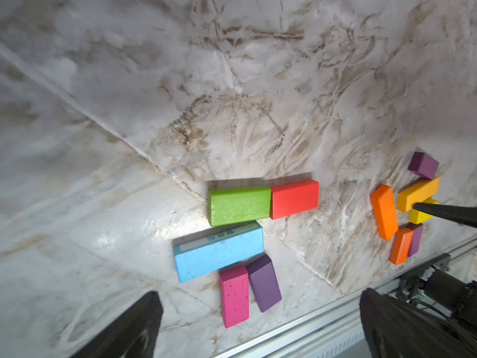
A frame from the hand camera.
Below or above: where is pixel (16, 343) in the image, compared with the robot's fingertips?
Below.
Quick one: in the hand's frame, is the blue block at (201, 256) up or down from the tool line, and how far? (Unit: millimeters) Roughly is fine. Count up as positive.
-49
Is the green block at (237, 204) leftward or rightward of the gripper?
left
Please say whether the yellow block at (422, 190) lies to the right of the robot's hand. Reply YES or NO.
YES.
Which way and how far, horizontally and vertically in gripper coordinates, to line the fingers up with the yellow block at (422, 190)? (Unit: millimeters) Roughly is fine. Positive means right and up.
269, -69
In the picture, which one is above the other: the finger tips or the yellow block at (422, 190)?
The yellow block at (422, 190).
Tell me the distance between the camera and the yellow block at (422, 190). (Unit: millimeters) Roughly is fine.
332
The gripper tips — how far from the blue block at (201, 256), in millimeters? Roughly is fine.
103
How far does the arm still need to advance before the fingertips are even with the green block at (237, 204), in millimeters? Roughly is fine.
96
